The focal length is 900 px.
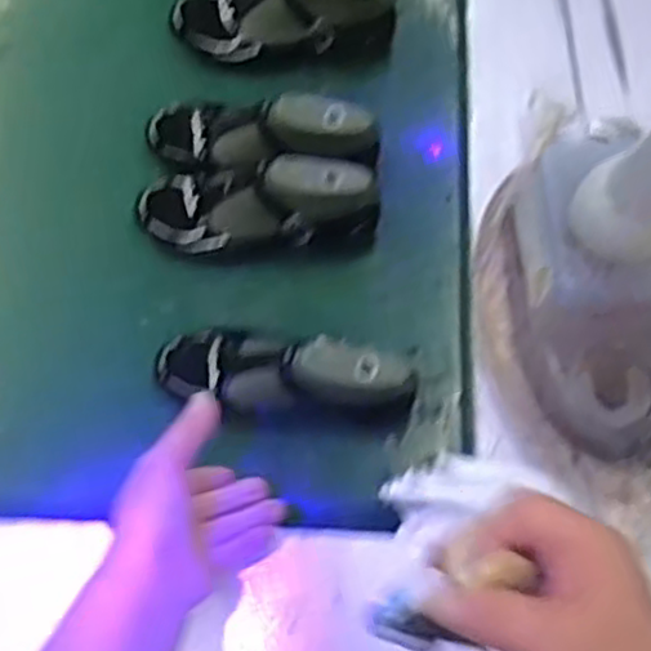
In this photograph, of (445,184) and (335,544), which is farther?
(445,184)

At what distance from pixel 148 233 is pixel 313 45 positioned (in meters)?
0.238

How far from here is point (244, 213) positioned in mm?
756

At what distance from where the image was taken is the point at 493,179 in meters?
0.763

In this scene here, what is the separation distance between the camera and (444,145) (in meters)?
0.851

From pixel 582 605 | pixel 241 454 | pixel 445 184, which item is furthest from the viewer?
pixel 445 184

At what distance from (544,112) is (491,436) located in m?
0.270

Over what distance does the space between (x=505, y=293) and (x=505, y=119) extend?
0.164m

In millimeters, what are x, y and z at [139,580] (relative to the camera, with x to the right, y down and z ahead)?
(-102, 140, 493)

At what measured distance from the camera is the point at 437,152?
2.797ft

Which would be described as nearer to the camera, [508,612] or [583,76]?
[508,612]

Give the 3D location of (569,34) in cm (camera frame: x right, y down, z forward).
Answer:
(22.0, -26.3, 81.6)

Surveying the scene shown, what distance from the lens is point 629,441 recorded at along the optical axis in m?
0.667

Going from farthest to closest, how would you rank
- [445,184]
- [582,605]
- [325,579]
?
[445,184], [325,579], [582,605]

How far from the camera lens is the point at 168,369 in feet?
2.428

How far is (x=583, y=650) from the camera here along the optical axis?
1.251ft

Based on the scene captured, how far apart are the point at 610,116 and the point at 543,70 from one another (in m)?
0.072

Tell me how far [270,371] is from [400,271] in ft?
0.586

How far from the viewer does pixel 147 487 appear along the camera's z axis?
538 millimetres

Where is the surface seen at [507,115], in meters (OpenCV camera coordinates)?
(0.156, -0.181, 0.777)

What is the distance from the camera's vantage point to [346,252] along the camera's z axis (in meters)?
0.827

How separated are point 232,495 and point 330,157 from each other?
289 mm
